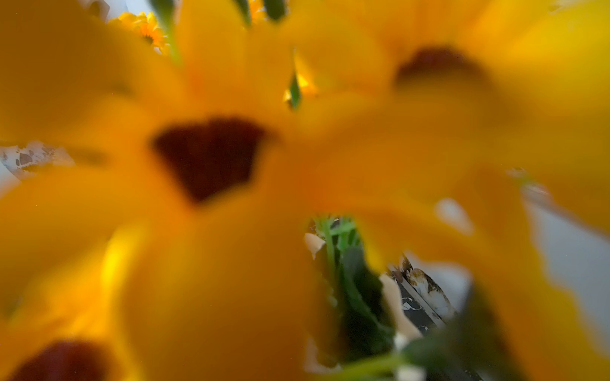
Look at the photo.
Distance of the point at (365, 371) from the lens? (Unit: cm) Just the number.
8.5

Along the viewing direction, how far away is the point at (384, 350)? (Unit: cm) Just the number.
15.5

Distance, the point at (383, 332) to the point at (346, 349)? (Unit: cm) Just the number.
2.9

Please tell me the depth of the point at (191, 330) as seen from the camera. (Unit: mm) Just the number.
52

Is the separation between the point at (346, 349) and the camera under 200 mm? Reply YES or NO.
YES

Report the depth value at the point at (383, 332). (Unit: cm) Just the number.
16.2

